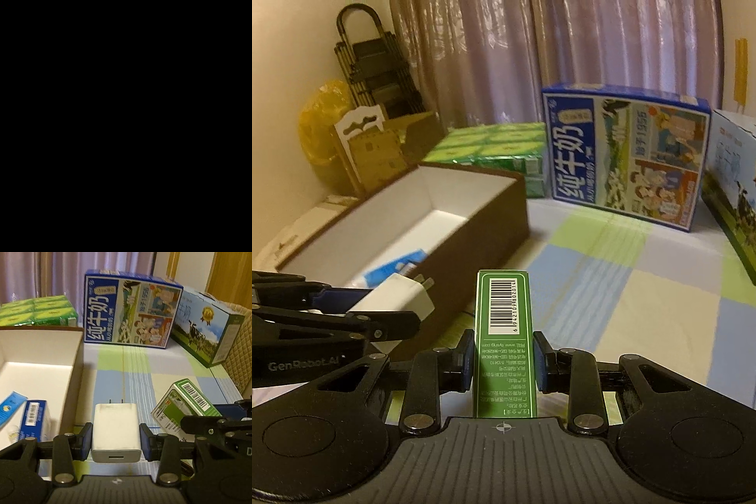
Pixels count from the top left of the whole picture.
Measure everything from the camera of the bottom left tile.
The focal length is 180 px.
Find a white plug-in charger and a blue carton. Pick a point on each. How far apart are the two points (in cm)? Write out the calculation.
White plug-in charger: at (115, 430), depth ~ 13.9 cm
Blue carton: at (32, 420), depth ~ 24.8 cm
Difference in the image plane ~ 13.1 cm
Depth difference = 24.8 - 13.9 = 10.9 cm
Distance = sqrt(difference in the image plane**2 + depth difference**2) = sqrt(13.1**2 + 10.9**2) = 17.0 cm
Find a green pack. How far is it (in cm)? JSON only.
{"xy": [35, 311], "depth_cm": 45.9}
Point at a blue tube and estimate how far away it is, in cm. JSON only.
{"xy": [1, 413], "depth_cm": 29.9}
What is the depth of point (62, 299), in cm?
55.2
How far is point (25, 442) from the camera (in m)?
0.082
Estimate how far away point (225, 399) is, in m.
0.438
